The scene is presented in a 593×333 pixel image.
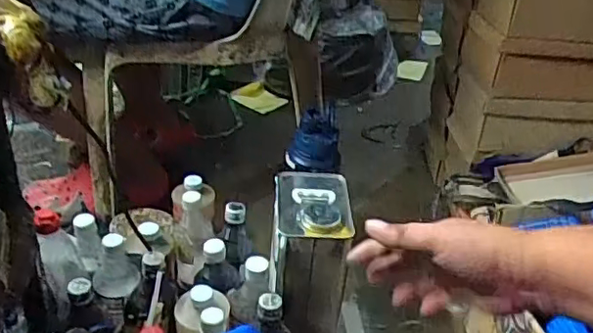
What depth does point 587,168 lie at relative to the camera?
104.0 cm

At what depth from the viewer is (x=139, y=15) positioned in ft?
2.846

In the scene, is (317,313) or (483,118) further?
(483,118)

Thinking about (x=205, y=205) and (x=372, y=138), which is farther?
(x=372, y=138)

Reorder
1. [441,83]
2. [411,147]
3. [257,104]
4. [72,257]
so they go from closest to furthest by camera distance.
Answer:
[72,257]
[441,83]
[411,147]
[257,104]

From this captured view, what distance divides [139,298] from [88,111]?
0.383 m

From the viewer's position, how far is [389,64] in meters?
1.724

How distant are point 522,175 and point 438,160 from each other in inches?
12.45

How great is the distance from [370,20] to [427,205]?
577 millimetres

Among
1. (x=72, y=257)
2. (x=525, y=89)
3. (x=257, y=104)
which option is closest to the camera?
(x=72, y=257)

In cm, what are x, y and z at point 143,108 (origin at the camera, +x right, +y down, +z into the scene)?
(-33.5, -12.7, 129.8)

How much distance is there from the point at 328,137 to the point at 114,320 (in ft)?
1.348

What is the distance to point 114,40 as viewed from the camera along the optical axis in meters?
0.898

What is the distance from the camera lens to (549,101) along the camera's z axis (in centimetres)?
101.6

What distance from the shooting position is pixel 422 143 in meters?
1.400

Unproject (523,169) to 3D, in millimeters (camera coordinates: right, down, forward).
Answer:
(402, 6, 1053)

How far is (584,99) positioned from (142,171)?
0.807 meters

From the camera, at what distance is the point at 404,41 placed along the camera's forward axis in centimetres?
201.7

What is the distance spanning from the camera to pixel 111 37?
89.4cm

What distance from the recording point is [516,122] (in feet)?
3.401

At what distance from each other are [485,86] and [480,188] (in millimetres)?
178

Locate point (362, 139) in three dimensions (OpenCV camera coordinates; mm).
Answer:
(159, -65, 1430)

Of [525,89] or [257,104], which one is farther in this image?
[257,104]
